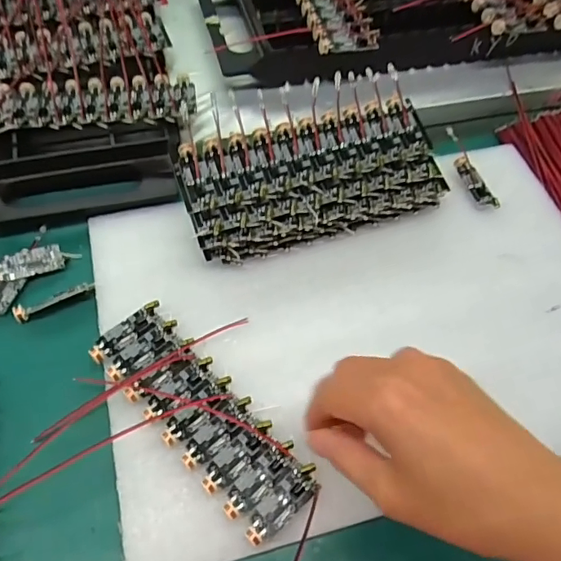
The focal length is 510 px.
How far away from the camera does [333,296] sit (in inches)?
12.36

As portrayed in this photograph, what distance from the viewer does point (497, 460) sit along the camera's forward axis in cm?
18.2

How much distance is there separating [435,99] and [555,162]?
0.104m

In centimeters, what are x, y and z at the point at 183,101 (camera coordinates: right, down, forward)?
(-6.9, -12.8, 36.5)

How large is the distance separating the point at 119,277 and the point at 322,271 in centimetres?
12.6

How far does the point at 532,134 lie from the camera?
39.9 cm

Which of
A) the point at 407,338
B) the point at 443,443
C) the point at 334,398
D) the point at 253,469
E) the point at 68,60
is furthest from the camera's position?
the point at 68,60

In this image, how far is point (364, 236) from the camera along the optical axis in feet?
1.103

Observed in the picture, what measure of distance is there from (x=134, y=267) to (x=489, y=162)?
268 mm

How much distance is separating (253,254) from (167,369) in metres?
0.088

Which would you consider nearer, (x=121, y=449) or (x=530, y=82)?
(x=121, y=449)

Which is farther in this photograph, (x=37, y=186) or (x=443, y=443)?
(x=37, y=186)

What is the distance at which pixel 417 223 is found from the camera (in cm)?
34.6

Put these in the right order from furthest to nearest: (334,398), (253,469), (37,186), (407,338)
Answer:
1. (37,186)
2. (407,338)
3. (253,469)
4. (334,398)

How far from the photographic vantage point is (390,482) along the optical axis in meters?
0.196

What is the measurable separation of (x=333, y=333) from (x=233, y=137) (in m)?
0.136

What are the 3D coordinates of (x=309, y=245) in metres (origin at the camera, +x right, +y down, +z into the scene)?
(0.019, -0.023, 0.332)

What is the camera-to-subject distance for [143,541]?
0.241 metres

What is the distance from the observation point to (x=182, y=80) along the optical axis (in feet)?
1.238

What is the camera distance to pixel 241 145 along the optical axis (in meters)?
0.320

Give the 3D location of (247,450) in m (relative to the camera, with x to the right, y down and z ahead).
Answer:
(-0.017, 0.087, 0.262)

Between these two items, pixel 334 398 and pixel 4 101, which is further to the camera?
pixel 4 101

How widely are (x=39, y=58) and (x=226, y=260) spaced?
223 mm
